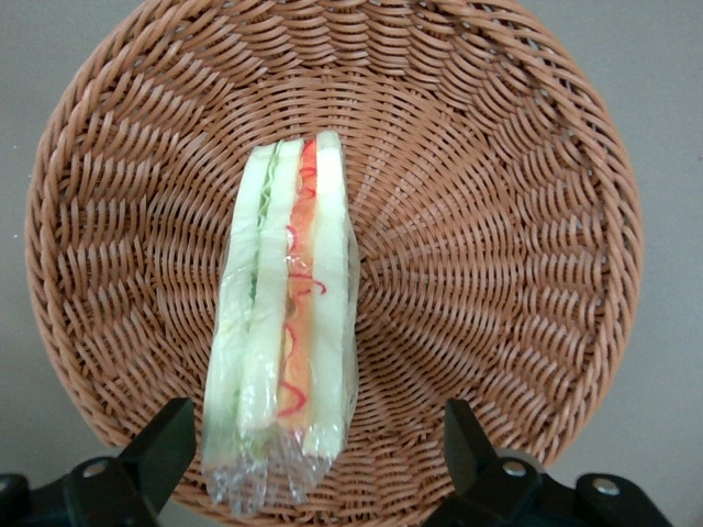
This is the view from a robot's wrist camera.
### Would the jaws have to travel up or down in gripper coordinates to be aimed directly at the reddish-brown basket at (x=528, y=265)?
up

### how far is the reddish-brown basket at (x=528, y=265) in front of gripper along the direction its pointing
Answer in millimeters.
~83 millimeters

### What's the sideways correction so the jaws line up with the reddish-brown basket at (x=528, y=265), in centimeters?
right: 11.1 centimeters

